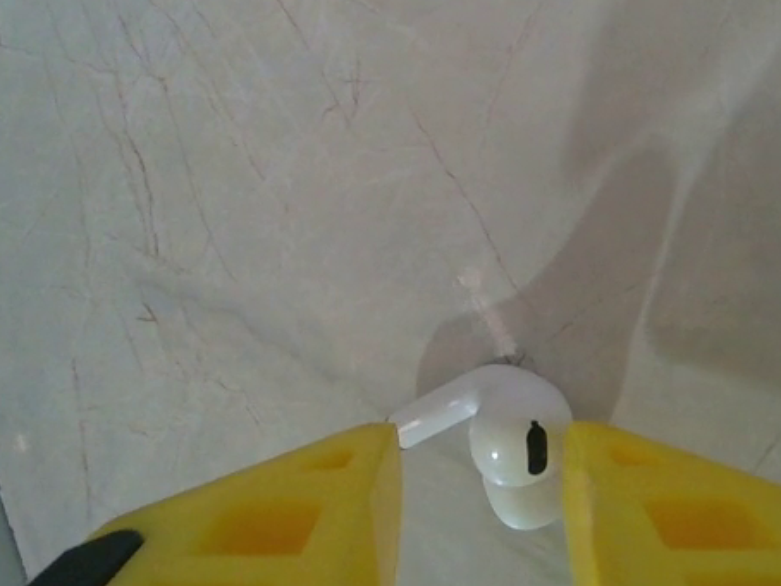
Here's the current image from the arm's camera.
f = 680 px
To point the jaws dead-on at the white earbud at pixel (520, 415), how much should they move horizontally and vertically in the gripper's frame? -> right: 0.6 centimetres; up: 0.2 centimetres
How far ahead, along the approach direction, is the white earbud at pixel (520, 415) from the gripper fingers? -> about 0.6 centimetres
